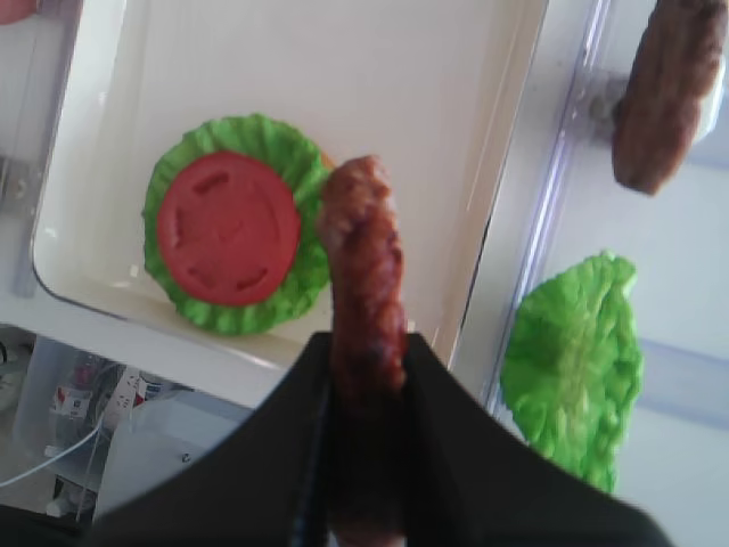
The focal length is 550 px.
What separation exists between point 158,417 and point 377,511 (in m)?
0.574

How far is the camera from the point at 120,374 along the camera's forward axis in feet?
3.541

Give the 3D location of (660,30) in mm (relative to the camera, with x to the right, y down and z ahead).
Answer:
(111, -86, 214)

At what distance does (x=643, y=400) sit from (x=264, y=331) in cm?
19.6

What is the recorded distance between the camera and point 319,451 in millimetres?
79

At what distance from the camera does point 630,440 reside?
0.282 metres

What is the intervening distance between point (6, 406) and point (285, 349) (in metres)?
1.143

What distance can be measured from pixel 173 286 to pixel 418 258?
0.441 ft

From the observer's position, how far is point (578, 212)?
0.283 meters

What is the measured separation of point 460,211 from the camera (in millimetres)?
293

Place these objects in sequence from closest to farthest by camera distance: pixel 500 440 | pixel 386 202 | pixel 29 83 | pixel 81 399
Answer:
pixel 500 440, pixel 386 202, pixel 29 83, pixel 81 399

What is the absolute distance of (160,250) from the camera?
0.996 ft

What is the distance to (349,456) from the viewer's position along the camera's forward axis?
0.097m

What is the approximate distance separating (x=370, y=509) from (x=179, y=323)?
24.1 cm

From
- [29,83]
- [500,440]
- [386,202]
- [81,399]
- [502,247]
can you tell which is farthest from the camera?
[81,399]

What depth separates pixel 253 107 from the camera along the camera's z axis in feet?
1.041

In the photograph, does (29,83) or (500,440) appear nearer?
(500,440)

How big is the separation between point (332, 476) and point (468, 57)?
0.804ft

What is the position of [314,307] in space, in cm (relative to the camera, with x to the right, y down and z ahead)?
(-3.0, 2.9, 31.4)

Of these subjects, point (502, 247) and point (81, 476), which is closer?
point (502, 247)

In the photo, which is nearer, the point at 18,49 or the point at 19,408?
the point at 18,49

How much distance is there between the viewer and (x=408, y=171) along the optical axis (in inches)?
11.75

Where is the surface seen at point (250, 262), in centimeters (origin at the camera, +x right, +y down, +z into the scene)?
(-6.2, 0.4, 29.1)
